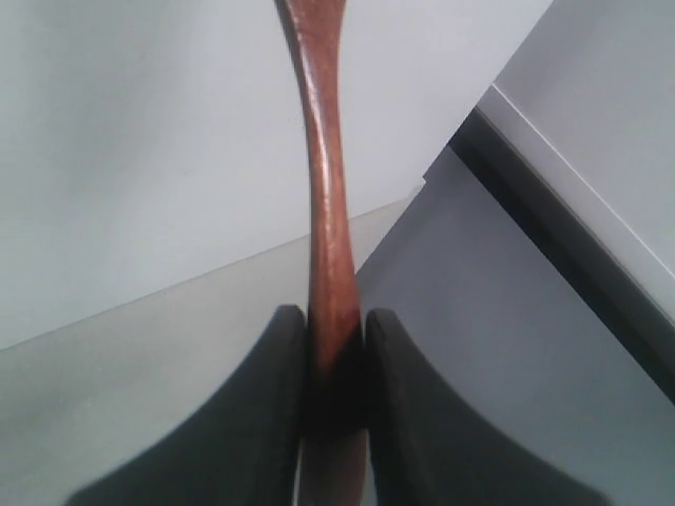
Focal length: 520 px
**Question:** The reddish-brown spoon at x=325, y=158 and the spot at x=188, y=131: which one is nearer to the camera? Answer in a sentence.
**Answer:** Between the spot at x=188, y=131 and the reddish-brown spoon at x=325, y=158, the nearer to the camera turns out to be the reddish-brown spoon at x=325, y=158.

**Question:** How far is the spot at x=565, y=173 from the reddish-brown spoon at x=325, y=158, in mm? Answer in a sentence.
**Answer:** In the real scene, the spot at x=565, y=173 and the reddish-brown spoon at x=325, y=158 are separated by 961 mm, point to point.

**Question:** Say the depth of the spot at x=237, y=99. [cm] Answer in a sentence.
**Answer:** The estimated depth of the spot at x=237, y=99 from the camera is 33.8 cm.

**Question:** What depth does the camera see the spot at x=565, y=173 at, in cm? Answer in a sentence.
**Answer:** From the lens, the spot at x=565, y=173 is about 96.6 cm away.

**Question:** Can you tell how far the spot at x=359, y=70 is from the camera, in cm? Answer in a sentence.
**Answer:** The range from the camera to the spot at x=359, y=70 is 39.7 cm.

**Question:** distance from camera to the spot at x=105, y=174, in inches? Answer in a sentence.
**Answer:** In this image, the depth of the spot at x=105, y=174 is roughly 12.5 in.

